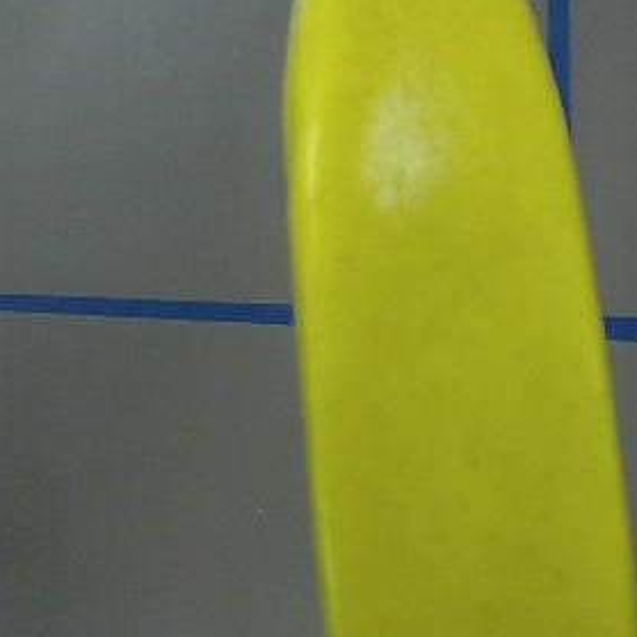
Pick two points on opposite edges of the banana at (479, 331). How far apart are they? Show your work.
Real size ≈ 3.5 cm
Edges: (298, 348), (600, 321)
Size in pixels = √((600 - 298)² + (348 - 321)²) = 303 px
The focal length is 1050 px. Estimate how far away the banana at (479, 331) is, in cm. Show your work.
Distance from the camera = focal length × real size / size in pixels = 1050 × 3.5 / 303 = 12.1 cm
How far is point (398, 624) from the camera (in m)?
0.116
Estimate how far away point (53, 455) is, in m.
0.577
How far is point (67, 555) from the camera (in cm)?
56.6
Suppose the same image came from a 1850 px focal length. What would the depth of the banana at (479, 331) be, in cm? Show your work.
Distance from the camera = focal length × real size / size in pixels = 1850 × 3.5 / 303 = 21.4 cm
